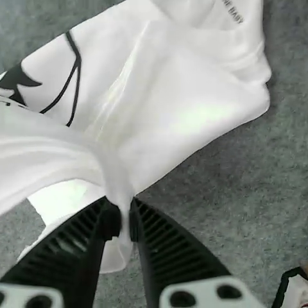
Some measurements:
[request] what is distance of point (25, 287) to the camera
Use millimetres. No need to be exact.
[reply] 75
[request] Find the distance between point (58, 244) and the camera. Use millimetres. No need to be exact.
[reply] 92
[request] Depth reading at point (108, 28), in millimetres? No need to be exact.
[reply] 193
[request] Checking: how far is the white shirt near (183, 96) from my camera right now, in millimetres? No need to be exact.
[reply] 204
